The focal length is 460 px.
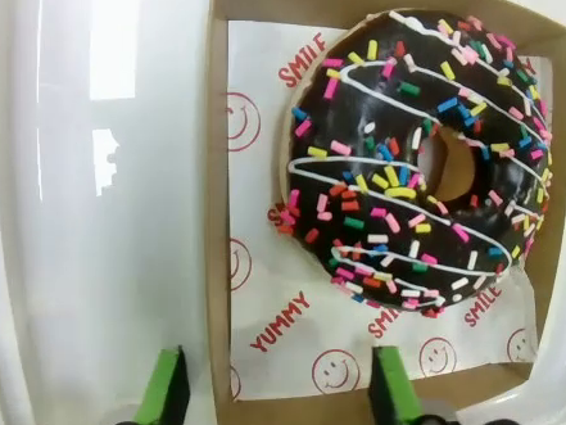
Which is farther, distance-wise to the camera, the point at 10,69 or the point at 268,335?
the point at 268,335

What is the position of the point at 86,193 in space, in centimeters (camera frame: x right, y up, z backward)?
(-5.5, 0.6, -12.1)

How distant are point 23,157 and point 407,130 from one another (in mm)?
103

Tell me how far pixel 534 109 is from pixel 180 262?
11.8 cm

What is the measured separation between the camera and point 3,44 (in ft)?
0.329

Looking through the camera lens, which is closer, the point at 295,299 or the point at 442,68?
the point at 442,68

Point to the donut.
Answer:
[420, 158]

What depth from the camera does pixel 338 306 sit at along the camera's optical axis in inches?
6.24

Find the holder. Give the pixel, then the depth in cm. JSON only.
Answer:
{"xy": [234, 216], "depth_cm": 13.6}

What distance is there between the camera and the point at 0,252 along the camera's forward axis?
107 mm

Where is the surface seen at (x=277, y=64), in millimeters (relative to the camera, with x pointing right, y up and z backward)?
(-1, 44, -133)

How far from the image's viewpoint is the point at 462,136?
12.8 cm

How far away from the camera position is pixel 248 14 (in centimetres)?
12.5

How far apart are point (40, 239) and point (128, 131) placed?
40 mm

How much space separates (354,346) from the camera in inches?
6.44

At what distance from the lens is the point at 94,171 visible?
0.121 meters

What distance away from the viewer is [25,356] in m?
0.116

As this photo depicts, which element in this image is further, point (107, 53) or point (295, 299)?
point (295, 299)

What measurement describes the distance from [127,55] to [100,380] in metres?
0.101
